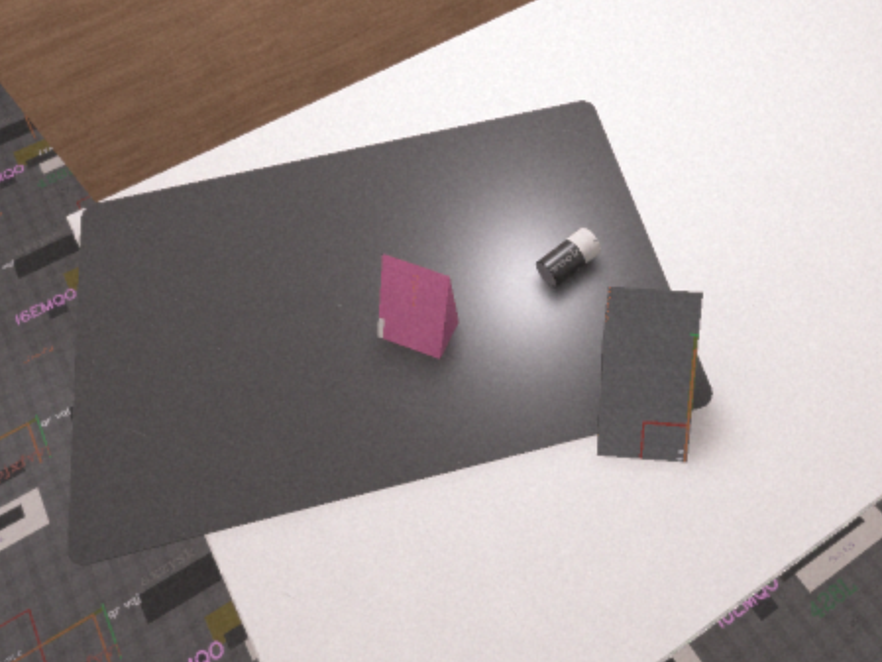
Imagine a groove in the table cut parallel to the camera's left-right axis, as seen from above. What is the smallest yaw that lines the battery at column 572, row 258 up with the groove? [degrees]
38°
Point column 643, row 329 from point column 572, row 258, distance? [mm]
109 mm
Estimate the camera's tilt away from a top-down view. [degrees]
30°
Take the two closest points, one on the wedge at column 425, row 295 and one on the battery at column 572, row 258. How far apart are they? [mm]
77 mm
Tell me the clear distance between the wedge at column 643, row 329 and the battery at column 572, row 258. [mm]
59 mm
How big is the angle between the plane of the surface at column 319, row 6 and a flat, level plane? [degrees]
90°
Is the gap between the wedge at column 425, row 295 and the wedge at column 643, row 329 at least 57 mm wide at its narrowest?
Yes
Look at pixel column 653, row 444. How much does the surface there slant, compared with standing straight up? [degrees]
48°
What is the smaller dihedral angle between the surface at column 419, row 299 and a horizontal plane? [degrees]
62°
